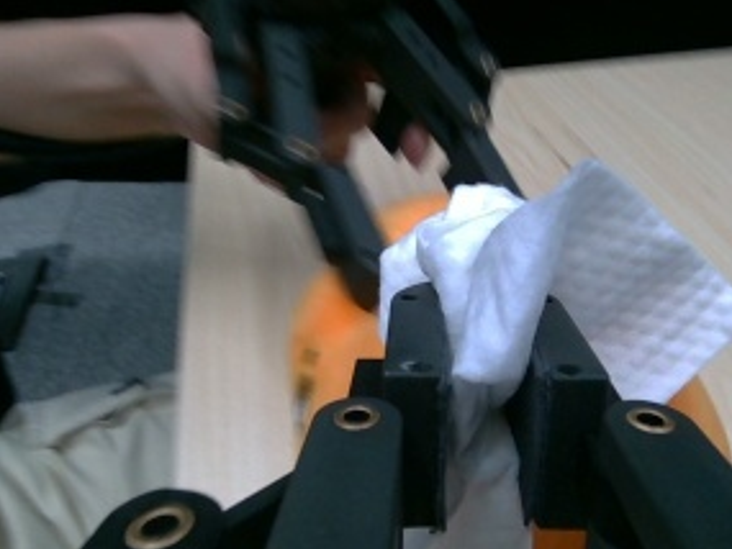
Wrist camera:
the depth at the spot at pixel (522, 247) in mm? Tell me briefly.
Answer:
Roughly 82 millimetres from the viewpoint.
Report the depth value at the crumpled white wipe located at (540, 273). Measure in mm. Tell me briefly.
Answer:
81 millimetres, roughly.
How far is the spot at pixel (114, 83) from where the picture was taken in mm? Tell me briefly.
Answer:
That's 254 millimetres.
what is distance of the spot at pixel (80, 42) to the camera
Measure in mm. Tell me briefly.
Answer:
It's 252 millimetres away.
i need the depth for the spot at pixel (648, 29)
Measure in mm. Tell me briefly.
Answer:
Somewhere near 826 millimetres.
